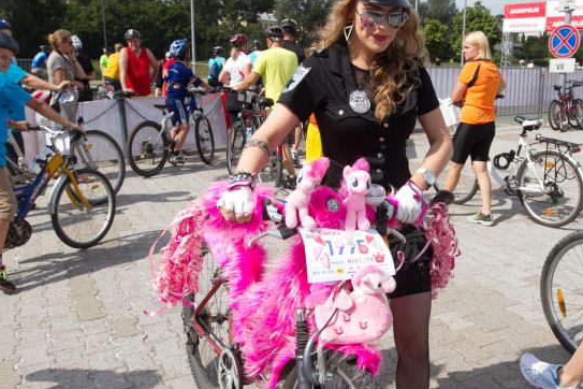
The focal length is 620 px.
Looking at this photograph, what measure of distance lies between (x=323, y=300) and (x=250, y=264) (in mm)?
451

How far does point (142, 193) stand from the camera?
865 centimetres

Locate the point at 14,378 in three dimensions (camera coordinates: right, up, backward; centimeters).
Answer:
(-166, -112, -387)

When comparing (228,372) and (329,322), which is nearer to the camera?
(329,322)

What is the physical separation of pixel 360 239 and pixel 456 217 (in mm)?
5452

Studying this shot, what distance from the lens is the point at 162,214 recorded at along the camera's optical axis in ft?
25.0

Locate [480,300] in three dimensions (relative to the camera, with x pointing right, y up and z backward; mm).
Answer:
(1492, -835, -4730)

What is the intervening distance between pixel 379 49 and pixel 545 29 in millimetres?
37878

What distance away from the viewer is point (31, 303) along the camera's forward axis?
5100 mm

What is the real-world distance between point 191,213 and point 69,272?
366cm

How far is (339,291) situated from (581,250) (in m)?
2.18

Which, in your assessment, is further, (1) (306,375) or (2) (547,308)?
(2) (547,308)

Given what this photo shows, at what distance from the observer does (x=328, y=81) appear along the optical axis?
7.96 feet

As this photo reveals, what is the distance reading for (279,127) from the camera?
8.03 ft

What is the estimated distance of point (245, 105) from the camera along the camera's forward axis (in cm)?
996

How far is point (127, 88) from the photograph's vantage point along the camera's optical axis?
11063 mm

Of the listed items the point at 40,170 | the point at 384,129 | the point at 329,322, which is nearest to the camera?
the point at 329,322

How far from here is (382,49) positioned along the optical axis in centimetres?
238

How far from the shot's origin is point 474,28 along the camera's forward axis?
67032mm

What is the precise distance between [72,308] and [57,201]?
143 centimetres

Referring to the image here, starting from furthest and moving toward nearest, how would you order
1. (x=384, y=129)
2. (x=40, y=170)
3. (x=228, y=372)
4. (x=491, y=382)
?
(x=40, y=170) > (x=491, y=382) > (x=228, y=372) > (x=384, y=129)

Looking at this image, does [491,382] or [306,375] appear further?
[491,382]

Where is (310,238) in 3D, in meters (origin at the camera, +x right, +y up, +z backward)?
(0.07, -0.14, -2.01)
